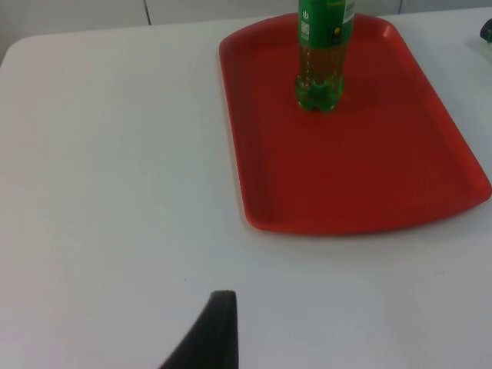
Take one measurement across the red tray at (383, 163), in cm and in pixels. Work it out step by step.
True size: about 25.7 cm
Opposite edges: (234, 139), (443, 105)
Apparent size = sqrt((443 - 234)^2 + (139 - 105)^2) = 212 px
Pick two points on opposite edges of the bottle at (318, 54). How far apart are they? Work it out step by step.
True size: about 5.0 cm
Opposite edges: (300, 54), (344, 56)
Apparent size = sqrt((344 - 300)^2 + (56 - 54)^2) = 44 px
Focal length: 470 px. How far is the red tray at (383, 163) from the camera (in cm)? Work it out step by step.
Distance = focal length * true size / apparent size = 470 * 25.7 / 212 = 57.0 cm
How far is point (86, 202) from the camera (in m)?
0.508
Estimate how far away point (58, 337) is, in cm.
41.2
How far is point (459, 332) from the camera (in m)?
0.404
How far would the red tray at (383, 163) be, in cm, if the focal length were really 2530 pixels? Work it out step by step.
Distance = focal length * true size / apparent size = 2530 * 25.7 / 212 = 306.7 cm
